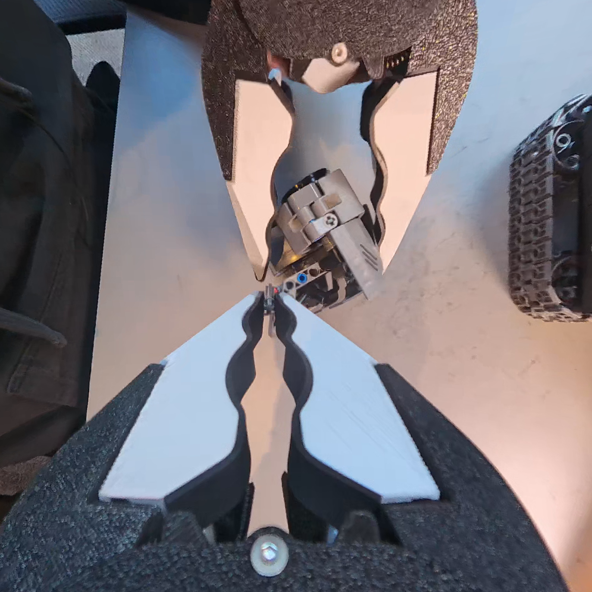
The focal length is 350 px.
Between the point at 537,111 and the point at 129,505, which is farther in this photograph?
the point at 537,111

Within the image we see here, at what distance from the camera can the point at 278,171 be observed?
0.259 m

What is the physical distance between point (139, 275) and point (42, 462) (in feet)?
0.720

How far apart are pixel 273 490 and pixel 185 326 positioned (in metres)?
0.135

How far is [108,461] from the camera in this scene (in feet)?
0.208

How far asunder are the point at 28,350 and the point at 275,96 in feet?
0.683

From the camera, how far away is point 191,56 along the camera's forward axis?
0.268m

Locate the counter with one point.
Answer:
(442, 364)

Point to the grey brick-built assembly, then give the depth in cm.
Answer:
(326, 229), 17.1 cm

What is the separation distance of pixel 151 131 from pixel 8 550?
10.85 inches

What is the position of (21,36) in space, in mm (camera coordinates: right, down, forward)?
(-172, -159, 223)

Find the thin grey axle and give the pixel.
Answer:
(268,302)

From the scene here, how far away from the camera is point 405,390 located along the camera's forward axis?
0.286 feet

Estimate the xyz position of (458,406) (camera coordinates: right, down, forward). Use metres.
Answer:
(0.111, 0.078, 0.239)

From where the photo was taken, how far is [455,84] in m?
0.152

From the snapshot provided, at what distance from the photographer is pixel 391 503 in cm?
6.1

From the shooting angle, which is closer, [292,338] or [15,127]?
[292,338]

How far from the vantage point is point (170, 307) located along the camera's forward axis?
9.91 inches

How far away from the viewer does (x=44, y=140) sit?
0.712 ft

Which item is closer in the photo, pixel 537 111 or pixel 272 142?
pixel 272 142
